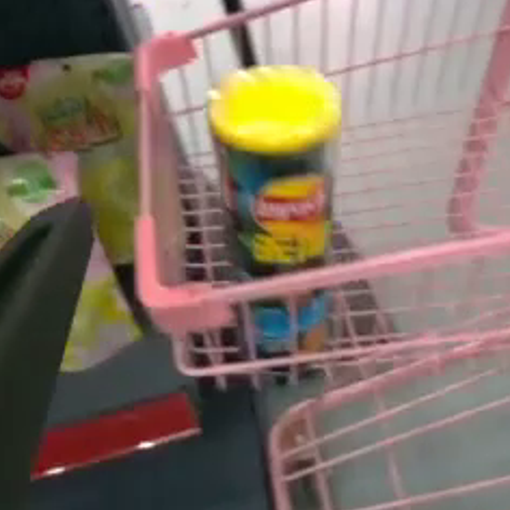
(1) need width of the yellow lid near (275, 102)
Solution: The yellow lid near (275, 102) is roughly 6.8 centimeters across.
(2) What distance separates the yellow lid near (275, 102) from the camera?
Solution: From where the picture was taken, the yellow lid near (275, 102) is about 37.4 centimeters away.
